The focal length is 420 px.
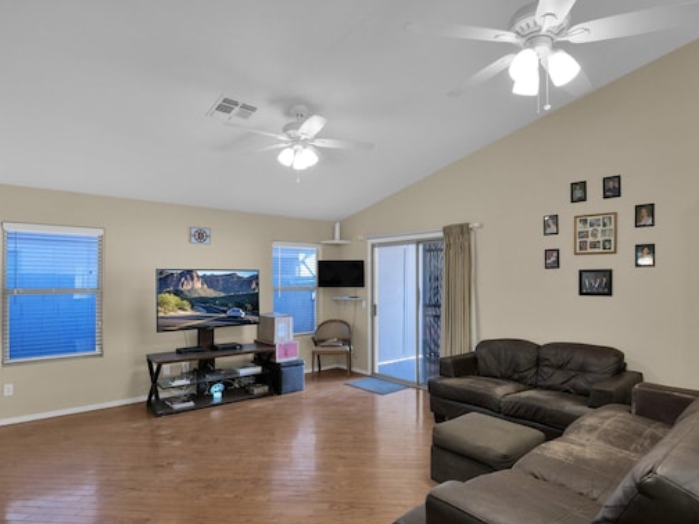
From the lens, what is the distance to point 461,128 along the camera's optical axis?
4268 millimetres

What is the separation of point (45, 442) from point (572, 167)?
552 centimetres

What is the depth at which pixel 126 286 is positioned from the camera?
4.95 metres

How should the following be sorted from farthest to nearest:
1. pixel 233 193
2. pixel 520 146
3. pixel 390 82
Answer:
pixel 233 193
pixel 520 146
pixel 390 82

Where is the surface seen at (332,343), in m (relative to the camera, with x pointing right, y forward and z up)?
(-0.25, 6.39, -1.25)

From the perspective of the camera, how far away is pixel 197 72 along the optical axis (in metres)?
3.03

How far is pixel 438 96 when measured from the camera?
11.9 feet

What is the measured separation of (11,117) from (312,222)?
3843mm

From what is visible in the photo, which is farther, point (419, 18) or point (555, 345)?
point (555, 345)

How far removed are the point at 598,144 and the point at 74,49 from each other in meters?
4.18

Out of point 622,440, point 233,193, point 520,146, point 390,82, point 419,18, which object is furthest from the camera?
point 233,193

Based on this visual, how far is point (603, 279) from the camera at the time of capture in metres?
3.73

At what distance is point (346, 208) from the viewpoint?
628cm

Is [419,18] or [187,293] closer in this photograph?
[419,18]

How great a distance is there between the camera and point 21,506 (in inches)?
109

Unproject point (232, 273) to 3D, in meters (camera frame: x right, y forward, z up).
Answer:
(-1.51, 5.51, -0.16)

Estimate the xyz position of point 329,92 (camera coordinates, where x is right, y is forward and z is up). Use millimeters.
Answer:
(-152, 3429, 1366)

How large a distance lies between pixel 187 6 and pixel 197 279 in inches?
132

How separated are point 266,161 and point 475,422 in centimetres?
337

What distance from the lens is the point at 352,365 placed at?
6531 millimetres

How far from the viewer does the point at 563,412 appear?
3140mm

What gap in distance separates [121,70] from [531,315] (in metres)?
4.14

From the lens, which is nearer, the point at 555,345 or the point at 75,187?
the point at 555,345
